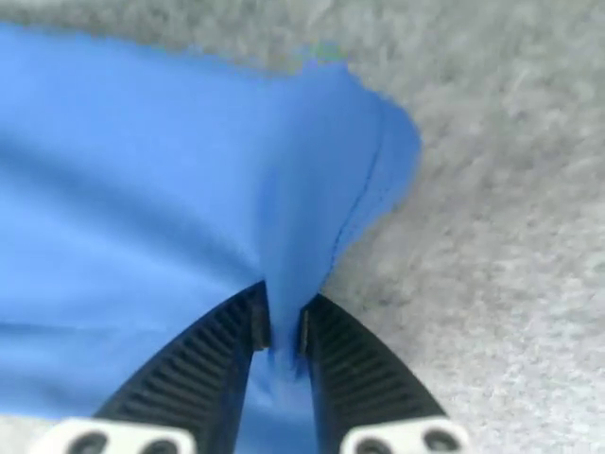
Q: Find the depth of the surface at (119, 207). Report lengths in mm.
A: around 131 millimetres
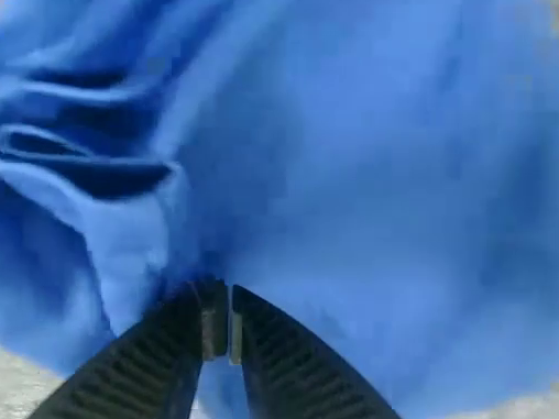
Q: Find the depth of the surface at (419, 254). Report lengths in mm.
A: around 154 millimetres
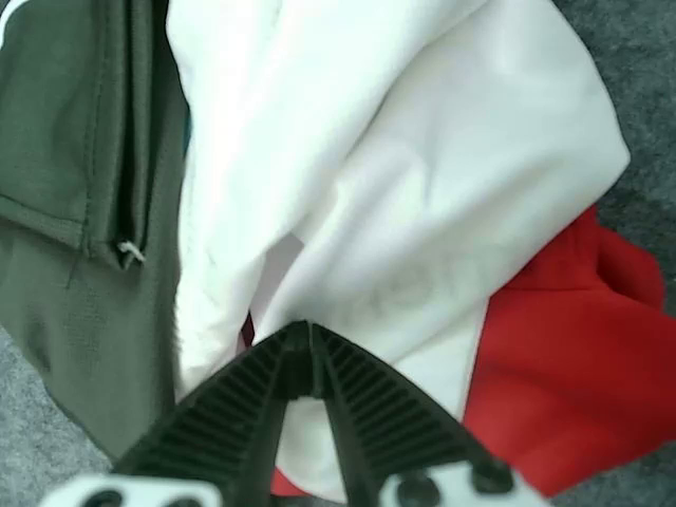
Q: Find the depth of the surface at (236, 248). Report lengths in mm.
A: around 115 millimetres
